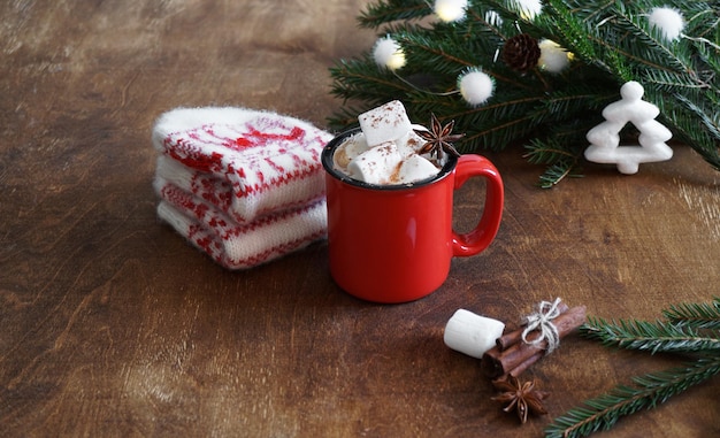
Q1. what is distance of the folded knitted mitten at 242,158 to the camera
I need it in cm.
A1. Roughly 93.0 centimetres

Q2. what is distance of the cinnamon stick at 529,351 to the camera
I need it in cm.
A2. Roughly 85.5 centimetres

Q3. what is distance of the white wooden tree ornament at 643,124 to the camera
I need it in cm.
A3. Roughly 104.4 centimetres

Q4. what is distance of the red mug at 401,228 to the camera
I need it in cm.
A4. Roughly 88.7 centimetres

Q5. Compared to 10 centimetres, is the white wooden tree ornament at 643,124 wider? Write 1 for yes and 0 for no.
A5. 0

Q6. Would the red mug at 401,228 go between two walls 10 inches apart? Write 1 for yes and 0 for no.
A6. 1

